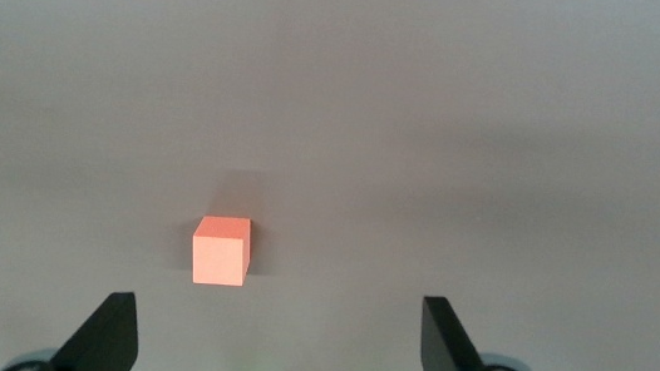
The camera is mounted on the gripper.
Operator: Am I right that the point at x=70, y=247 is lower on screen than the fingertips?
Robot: No
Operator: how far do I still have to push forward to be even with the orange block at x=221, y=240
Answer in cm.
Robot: 40.3 cm
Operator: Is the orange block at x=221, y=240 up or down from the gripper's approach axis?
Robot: Down
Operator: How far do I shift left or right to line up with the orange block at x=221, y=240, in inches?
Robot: Left: 3.8 in
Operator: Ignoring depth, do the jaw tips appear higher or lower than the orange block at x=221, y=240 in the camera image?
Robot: Lower
